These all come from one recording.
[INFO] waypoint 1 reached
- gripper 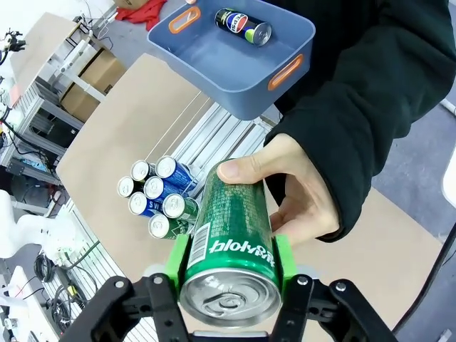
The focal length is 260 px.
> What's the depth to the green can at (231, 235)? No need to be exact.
~12 centimeters.
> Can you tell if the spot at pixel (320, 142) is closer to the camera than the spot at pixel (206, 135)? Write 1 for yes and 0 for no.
1
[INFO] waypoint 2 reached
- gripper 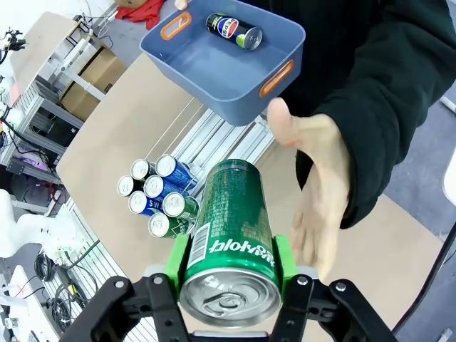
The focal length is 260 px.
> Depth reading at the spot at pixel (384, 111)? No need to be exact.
~24 centimeters.
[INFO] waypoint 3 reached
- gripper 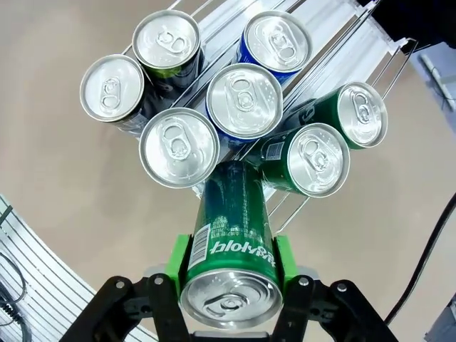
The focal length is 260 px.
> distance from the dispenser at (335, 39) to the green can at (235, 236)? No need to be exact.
~33 centimeters.
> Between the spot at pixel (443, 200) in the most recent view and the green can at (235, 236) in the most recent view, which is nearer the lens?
The green can at (235, 236) in the most recent view.
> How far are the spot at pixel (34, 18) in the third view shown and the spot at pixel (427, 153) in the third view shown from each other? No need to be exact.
~68 centimeters.
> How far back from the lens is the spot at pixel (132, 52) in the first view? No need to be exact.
~224 centimeters.
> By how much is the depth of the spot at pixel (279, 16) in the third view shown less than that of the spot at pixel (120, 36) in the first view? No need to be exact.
226 centimeters.
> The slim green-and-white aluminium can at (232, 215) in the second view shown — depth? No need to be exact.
~14 centimeters.
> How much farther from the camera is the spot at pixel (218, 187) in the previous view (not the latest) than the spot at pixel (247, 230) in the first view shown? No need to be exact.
4 centimeters.
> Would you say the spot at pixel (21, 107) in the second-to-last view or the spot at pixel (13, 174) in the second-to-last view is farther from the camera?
The spot at pixel (13, 174) in the second-to-last view.
